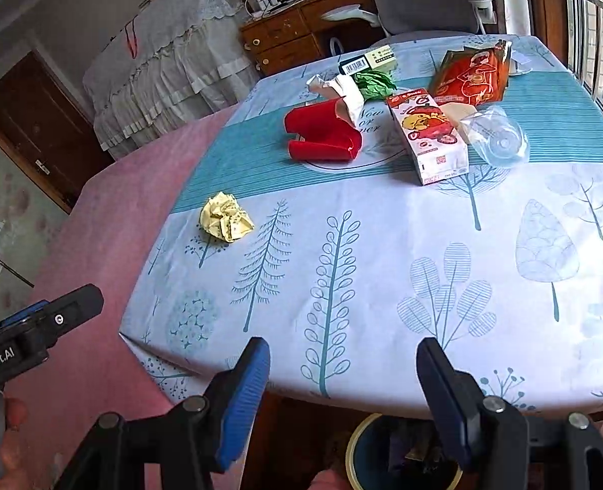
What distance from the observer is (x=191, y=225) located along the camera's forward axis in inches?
17.15

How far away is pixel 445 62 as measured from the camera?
37.9 cm

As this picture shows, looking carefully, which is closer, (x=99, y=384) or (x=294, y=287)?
(x=294, y=287)

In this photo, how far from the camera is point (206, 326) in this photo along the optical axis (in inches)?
12.25

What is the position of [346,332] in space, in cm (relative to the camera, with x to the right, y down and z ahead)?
(3.5, 7.0, 23.8)

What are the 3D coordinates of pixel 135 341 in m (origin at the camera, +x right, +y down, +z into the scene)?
(-0.234, 0.127, 0.370)

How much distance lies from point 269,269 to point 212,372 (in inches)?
4.83

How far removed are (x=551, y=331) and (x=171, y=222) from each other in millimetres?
512

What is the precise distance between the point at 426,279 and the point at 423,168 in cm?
10.7

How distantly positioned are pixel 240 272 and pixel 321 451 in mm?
720

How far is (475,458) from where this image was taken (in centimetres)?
5.3

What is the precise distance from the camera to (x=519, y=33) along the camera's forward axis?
71.6cm

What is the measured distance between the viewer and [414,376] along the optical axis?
0.194 metres

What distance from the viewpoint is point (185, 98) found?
1.601 m

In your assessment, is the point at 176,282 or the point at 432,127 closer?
the point at 432,127

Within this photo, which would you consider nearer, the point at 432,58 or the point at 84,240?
the point at 432,58

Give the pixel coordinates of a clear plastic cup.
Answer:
[497,137]

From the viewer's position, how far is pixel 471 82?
318mm
